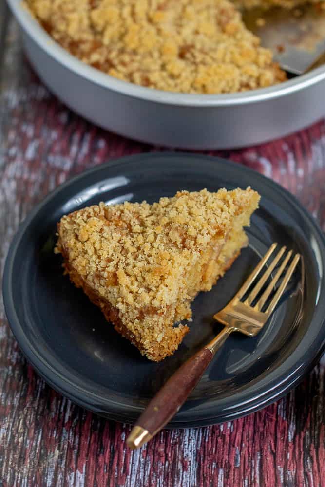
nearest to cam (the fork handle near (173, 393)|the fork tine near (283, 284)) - The fork handle
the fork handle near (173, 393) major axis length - 3 inches
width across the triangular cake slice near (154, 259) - 3 inches
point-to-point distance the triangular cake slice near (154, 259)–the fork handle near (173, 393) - 3 inches
